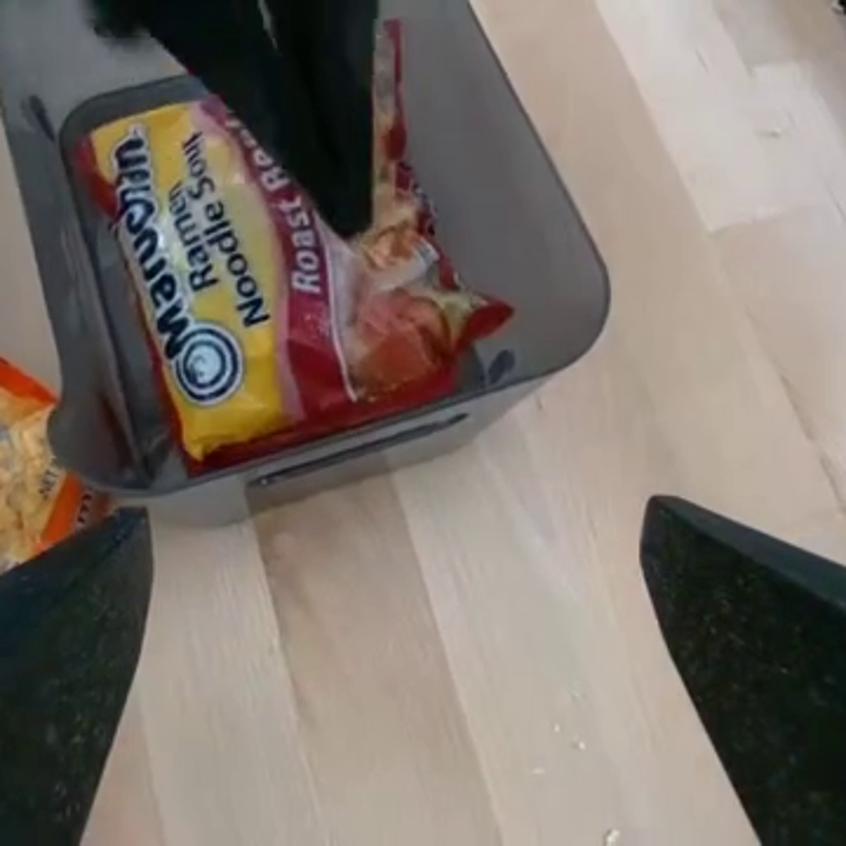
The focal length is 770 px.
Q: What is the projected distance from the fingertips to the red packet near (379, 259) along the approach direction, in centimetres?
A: 13.1 centimetres
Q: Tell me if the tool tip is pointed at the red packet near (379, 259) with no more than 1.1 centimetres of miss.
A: no
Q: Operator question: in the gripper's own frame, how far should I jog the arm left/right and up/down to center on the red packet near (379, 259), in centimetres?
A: right by 0.7 centimetres; up by 2.1 centimetres
